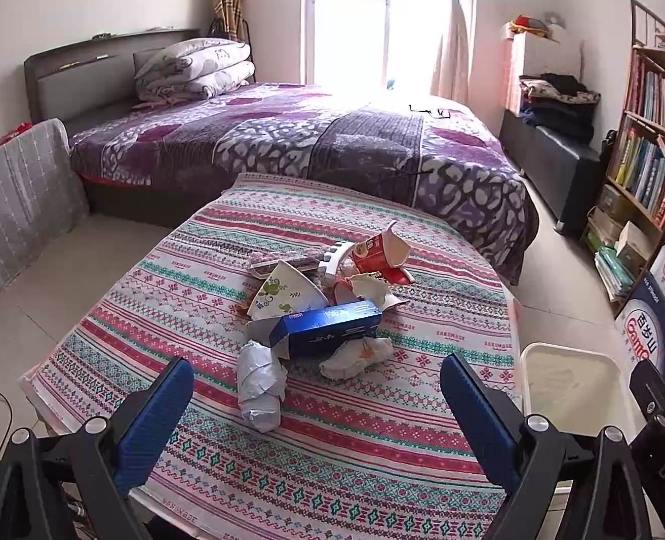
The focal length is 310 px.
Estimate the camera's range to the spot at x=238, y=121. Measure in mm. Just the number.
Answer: 892
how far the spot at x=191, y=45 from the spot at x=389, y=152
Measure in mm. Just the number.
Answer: 1527
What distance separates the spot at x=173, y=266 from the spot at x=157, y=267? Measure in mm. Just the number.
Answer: 30
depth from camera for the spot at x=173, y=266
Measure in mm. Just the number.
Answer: 464
